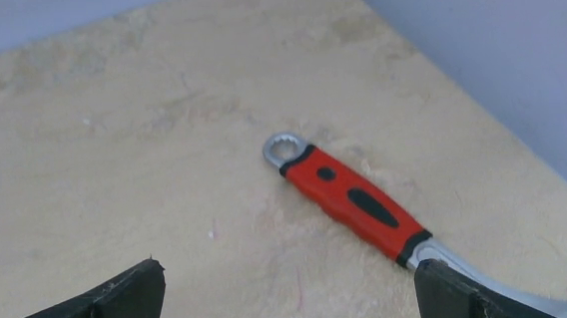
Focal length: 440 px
Tell me the distance from the camera to the red-handled wrench at (x=355, y=198).
A: 5.6 inches
B: 11.0 inches
B

